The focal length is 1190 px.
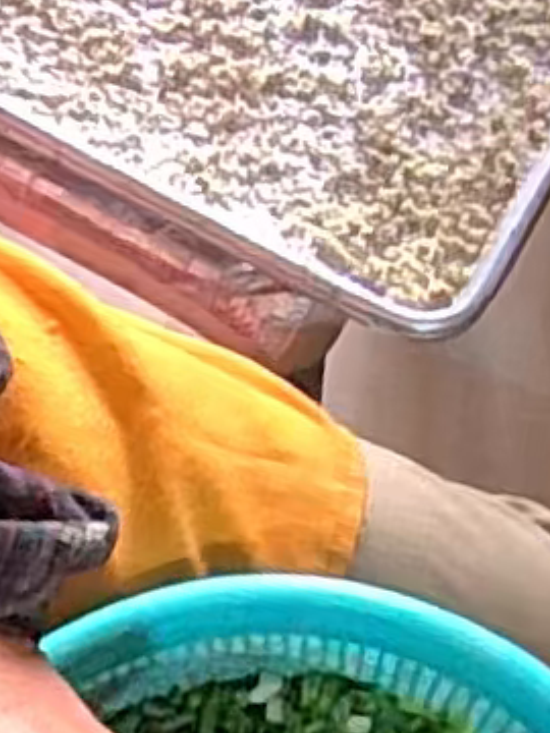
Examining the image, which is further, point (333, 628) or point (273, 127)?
point (273, 127)

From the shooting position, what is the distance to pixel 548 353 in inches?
41.48

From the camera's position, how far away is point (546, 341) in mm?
1056

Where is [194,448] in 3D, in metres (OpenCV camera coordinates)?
(-0.029, 0.029, 0.443)

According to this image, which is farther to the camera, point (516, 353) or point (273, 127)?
point (516, 353)

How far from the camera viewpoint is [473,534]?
48.1 centimetres

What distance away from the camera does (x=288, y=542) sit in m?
0.444

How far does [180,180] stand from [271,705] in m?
0.301

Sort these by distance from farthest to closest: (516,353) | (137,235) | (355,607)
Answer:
(516,353) → (137,235) → (355,607)

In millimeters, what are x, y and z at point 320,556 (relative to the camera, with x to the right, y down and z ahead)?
(17, 67, 447)

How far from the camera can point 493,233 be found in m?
0.640

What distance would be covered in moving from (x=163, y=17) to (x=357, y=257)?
19.9 centimetres

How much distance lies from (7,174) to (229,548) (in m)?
0.327

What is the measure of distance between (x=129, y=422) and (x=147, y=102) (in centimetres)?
29.3

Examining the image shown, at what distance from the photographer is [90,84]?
0.678m

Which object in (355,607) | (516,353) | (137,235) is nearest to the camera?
(355,607)

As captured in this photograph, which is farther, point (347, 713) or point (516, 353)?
point (516, 353)

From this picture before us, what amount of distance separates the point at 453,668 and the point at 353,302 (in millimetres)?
238

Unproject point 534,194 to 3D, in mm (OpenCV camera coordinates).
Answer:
(143, -95, 649)

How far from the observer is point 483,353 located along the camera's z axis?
1.071 metres

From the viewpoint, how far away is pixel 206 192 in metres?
0.650

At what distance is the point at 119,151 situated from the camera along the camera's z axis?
2.143ft

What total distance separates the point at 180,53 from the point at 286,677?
15.01 inches
